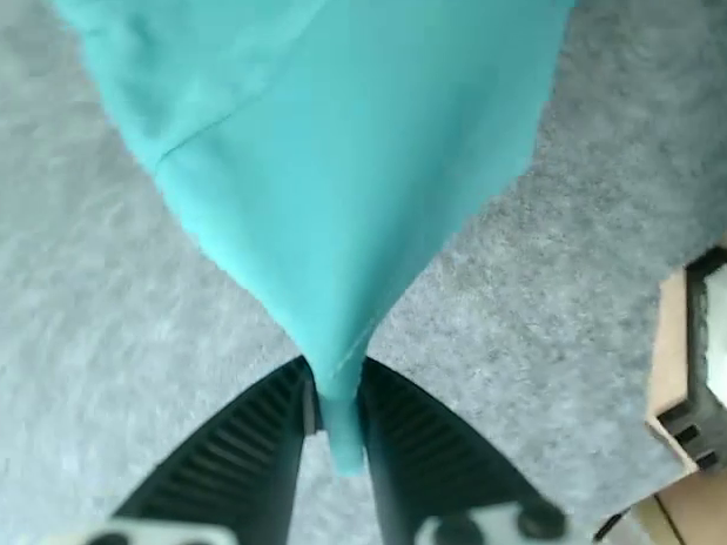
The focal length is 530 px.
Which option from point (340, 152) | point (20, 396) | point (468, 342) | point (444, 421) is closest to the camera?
point (444, 421)

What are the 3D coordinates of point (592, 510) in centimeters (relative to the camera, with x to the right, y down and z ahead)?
(10.6, 11.0, 24.5)

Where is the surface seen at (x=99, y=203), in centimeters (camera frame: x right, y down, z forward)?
(-10.0, -2.6, 20.2)

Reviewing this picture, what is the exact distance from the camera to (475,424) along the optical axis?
0.759 ft

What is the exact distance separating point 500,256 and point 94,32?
156mm

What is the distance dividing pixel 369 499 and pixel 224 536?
0.19 m

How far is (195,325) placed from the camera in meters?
0.22

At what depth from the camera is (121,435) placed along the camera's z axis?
0.811 ft

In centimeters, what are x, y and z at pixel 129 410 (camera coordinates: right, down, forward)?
(-10.6, 6.2, 24.1)

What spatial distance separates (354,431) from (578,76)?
0.441 feet

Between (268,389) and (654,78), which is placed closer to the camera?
(268,389)

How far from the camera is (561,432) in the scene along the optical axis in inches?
9.06

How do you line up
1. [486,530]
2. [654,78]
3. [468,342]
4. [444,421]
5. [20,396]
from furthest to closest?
[20,396] → [468,342] → [654,78] → [444,421] → [486,530]

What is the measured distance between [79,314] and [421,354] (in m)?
0.14

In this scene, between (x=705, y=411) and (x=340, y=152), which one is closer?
(x=340, y=152)

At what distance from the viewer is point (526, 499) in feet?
0.27

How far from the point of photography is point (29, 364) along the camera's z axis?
23.5cm

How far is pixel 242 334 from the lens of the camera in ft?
0.72

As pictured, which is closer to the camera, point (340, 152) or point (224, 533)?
point (224, 533)

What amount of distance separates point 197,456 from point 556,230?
0.490ft

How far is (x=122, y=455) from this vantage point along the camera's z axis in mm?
252

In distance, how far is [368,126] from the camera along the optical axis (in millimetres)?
129
